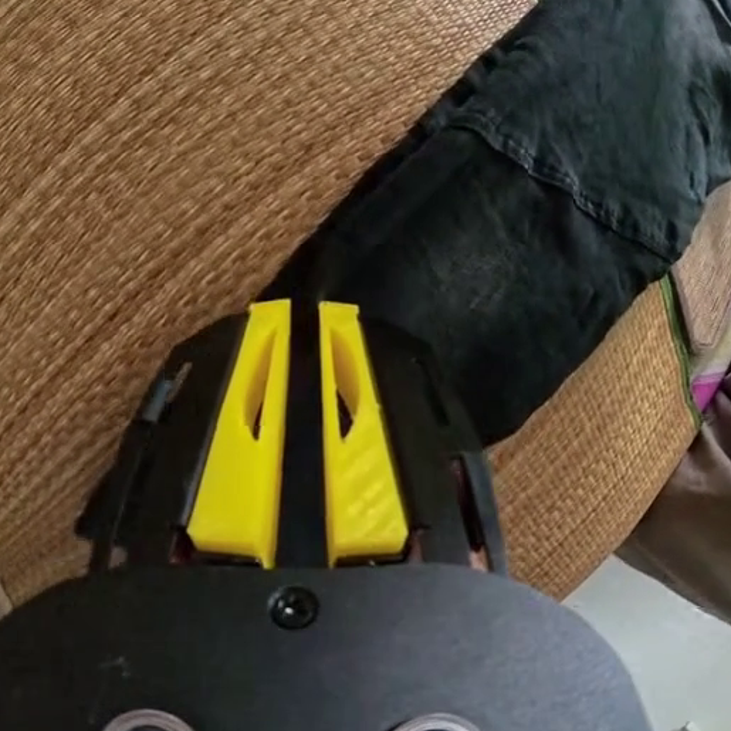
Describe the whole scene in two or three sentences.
A dark piece of clothing with visible stitching lies across a tan woven surface. A black gripper with two yellow fingers reaches in from the bottom of the view. At the right are some brownish fabric, a bit of pink, and a pale floor.
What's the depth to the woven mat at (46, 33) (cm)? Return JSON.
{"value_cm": 10.2}
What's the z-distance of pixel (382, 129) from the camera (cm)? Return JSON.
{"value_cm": 18.1}
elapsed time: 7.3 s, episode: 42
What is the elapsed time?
The elapsed time is 7.3 s.
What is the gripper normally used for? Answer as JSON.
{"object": "gripper", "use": "grasping and holding objects"}
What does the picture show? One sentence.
A black gripper with yellow fingers is positioned over a dark garment lying on a tan woven mat.
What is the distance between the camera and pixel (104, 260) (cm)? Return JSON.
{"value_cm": 15.6}
